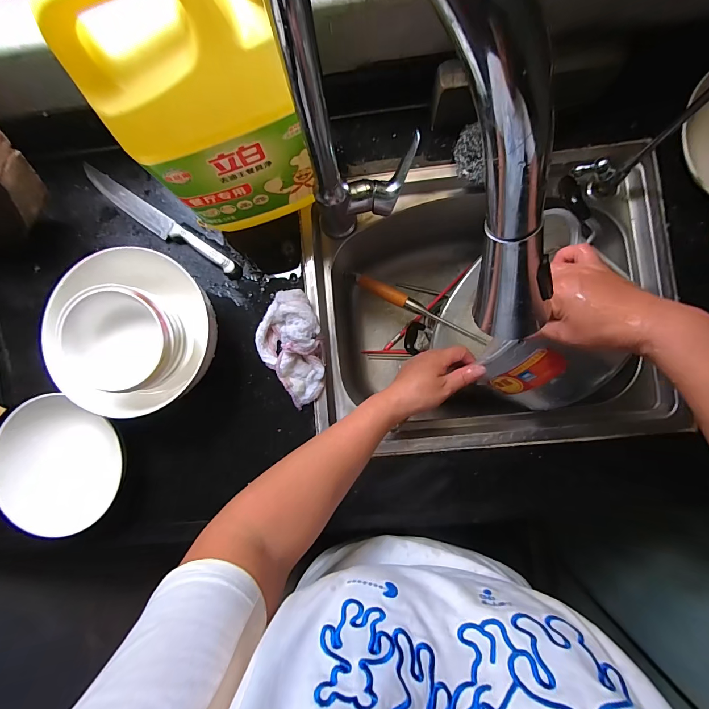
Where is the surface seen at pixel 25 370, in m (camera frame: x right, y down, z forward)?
(-0.516, 0.025, 0.539)

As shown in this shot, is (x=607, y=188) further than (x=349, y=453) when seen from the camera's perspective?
Yes

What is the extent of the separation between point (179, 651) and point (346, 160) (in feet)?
1.80

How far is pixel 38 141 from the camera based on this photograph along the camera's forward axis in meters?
0.46

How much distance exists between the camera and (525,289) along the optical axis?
22.2 cm

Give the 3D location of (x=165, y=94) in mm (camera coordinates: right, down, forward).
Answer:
(-157, -215, 284)

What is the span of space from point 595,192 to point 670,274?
5.87 inches

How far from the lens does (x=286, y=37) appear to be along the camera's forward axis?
22.2 cm

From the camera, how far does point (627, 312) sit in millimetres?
287

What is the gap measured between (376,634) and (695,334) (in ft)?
1.04

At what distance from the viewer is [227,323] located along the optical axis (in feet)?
1.62

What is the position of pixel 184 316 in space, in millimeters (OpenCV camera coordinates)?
(-217, -48, 439)

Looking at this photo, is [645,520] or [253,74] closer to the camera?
[253,74]

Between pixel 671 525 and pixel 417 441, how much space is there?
0.48m

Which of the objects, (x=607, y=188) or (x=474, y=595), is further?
(x=607, y=188)

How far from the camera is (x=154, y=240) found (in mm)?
499

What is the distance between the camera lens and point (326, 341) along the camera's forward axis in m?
0.49

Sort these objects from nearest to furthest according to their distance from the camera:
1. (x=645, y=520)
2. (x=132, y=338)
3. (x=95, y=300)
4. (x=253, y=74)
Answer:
1. (x=253, y=74)
2. (x=95, y=300)
3. (x=132, y=338)
4. (x=645, y=520)

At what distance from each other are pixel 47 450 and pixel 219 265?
334mm

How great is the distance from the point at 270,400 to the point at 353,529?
27.5 cm

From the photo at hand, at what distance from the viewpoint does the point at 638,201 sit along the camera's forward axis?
472 mm

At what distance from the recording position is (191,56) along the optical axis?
0.27 m

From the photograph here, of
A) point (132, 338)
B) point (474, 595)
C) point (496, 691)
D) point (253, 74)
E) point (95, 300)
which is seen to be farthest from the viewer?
point (132, 338)
